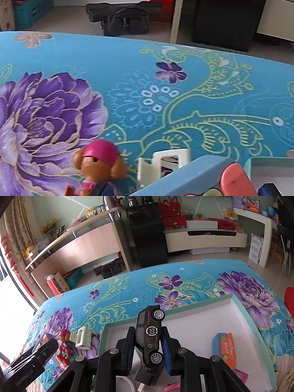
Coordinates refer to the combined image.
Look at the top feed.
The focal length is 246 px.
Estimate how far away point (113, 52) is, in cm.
35.4
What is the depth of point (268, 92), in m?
0.34
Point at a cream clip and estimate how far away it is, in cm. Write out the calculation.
Position in the image: (165, 164)
Endpoints: (136, 174), (190, 155)
Apparent size = sqrt((190 - 136)^2 + (174 - 155)^2) = 57 px
Real size: about 5.2 cm
Depth = focal length * real size / apparent size = 246 * 5.2 / 57 = 22.4 cm
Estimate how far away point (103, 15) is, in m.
1.10
